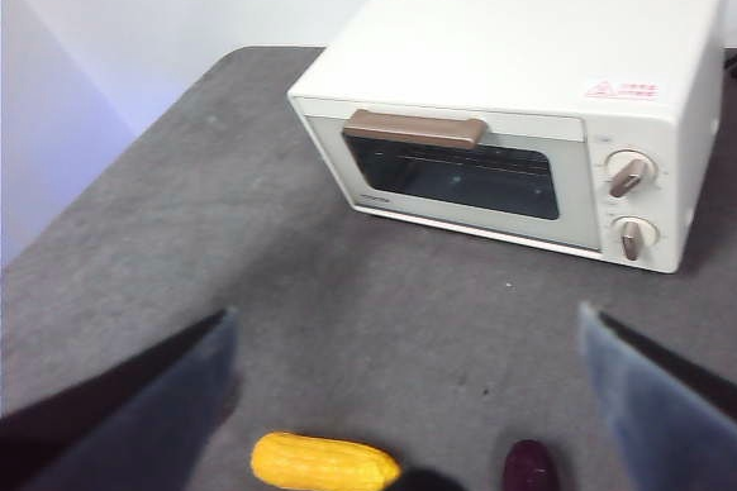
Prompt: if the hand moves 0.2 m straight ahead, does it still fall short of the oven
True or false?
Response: True

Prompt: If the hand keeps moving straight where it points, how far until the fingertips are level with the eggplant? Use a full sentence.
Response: In the gripper's forward direction, the gap from the tips to the eggplant measures 0.201 m.

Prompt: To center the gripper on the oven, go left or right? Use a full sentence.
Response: Relative to the gripper, the oven is on the right.

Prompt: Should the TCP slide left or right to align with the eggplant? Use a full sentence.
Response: To bring the tool in line with the eggplant, nudge it right.

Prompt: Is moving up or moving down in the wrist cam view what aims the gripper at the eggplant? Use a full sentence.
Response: For the jaws to point directly at the eggplant, the camera frame direction is down.

